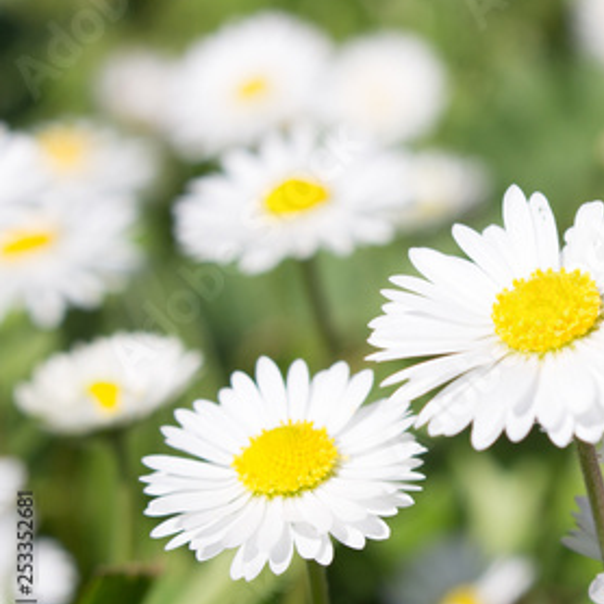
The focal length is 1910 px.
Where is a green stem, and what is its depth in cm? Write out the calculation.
Position in the image: (122, 500)
Endpoints: (120, 429), (124, 561)
Size in the image = √((124 - 120)² + (561 - 429)²) = 132 px
Real size ≈ 1.3 cm
Depth = focal length · real size / size in the image = 1910 · 1.3 / 132 = 18.8 cm
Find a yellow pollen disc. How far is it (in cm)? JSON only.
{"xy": [546, 311], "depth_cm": 13.9}
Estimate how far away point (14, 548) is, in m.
0.191
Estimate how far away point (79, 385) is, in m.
0.195
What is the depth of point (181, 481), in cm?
14.4
